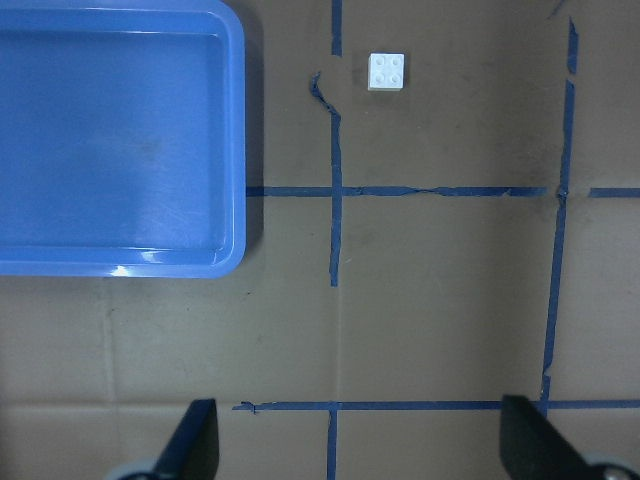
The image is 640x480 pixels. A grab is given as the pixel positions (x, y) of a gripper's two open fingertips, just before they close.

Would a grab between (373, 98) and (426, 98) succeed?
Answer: No

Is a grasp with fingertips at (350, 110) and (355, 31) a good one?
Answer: No

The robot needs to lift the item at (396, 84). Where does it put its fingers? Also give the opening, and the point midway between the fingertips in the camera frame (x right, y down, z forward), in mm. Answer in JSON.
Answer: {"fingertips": [[357, 73], [411, 74]], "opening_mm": 53, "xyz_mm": [62, -165, 461]}

